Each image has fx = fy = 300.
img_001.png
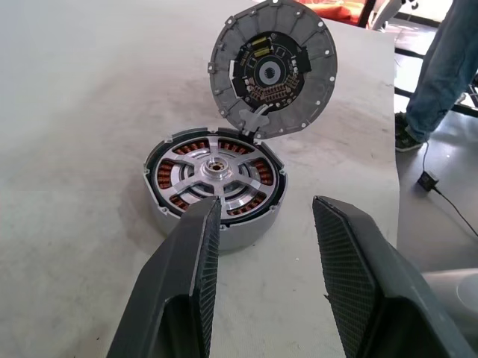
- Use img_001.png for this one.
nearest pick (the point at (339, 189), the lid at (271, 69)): the lid at (271, 69)
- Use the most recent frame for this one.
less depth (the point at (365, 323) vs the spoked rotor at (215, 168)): the point at (365, 323)
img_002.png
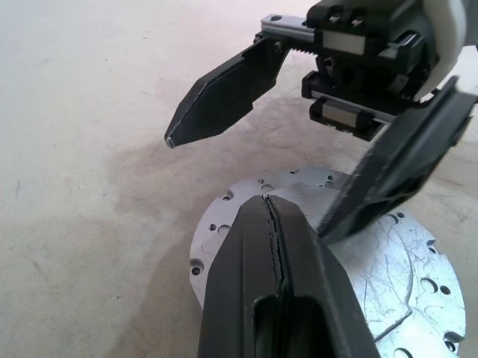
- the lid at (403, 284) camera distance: 4.0 in
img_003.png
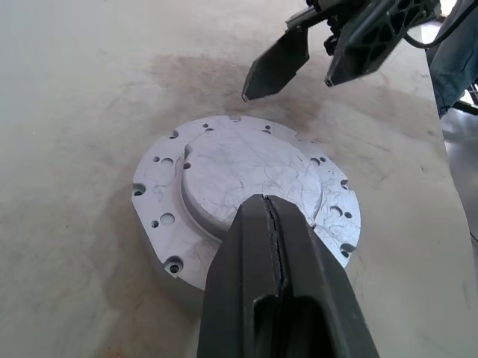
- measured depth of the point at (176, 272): 3.8 in
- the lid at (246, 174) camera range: 4.6 in
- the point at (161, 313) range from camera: 4.4 in
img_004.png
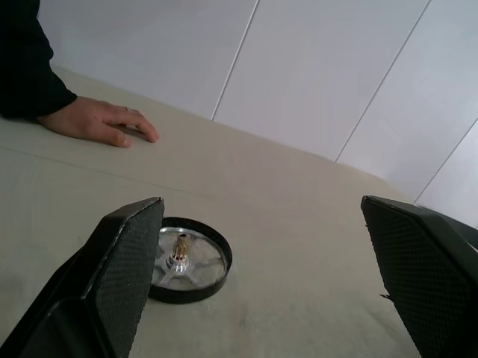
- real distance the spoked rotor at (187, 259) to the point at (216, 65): 20.1 in
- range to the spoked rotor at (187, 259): 9.9 in
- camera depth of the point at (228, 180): 17.5 in
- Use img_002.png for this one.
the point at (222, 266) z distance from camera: 2.6 in
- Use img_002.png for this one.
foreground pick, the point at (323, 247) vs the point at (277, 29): the point at (323, 247)
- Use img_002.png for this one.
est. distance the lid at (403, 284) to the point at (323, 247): 2.0 in
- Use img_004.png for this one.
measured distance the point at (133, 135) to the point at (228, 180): 6.4 in
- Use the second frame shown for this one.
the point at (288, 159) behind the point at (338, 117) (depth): 1.5 in
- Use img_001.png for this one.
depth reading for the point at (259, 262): 6.9 in
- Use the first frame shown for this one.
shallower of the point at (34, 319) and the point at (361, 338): the point at (361, 338)
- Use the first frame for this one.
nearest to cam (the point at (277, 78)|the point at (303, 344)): the point at (303, 344)
